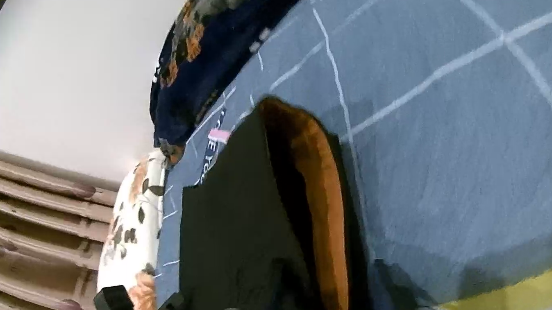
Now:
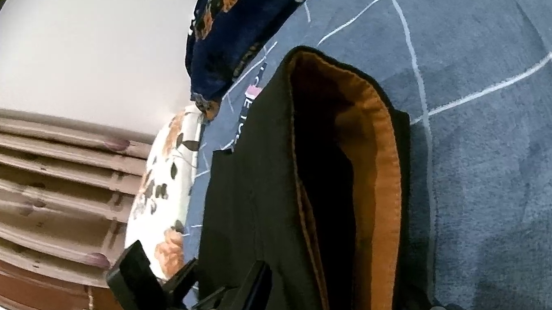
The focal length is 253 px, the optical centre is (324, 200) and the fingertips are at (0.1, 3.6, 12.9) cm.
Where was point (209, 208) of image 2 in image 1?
[184, 241]
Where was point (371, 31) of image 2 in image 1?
[310, 74]
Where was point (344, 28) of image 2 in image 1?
[290, 73]
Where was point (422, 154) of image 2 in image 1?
[350, 160]
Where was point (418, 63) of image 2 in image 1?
[344, 96]
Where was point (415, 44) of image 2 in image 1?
[342, 83]
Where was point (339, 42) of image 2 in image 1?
[287, 85]
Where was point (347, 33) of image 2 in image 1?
[293, 77]
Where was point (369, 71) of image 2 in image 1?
[310, 107]
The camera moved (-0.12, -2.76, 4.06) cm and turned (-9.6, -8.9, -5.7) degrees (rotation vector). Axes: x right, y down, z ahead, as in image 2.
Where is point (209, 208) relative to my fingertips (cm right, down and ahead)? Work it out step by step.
Match in image 1: (184, 241)
Lens distortion: too large to triangulate
Depth by eye ≈ 30.1 cm
Right of the camera ≈ -14.9 cm
Down from the camera ≈ 0.9 cm
Offset = (right, down, depth) - fingertips = (-14.9, 0.9, 30.1) - (0.1, 3.6, 12.9) = (-15.0, -2.7, 17.2) cm
Would the fingertips close on that exact spot? no
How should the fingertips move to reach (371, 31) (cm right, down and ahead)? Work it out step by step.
Match in image 1: (310, 74)
Lens distortion: too large to triangulate
Depth by eye ≈ 15.4 cm
Right of the camera ≈ 3.4 cm
Down from the camera ≈ -12.5 cm
Offset = (right, down, depth) - fingertips = (3.4, -12.5, 15.4) - (0.1, 3.6, 12.9) = (3.3, -16.1, 2.5) cm
Would the fingertips close on that exact spot? no
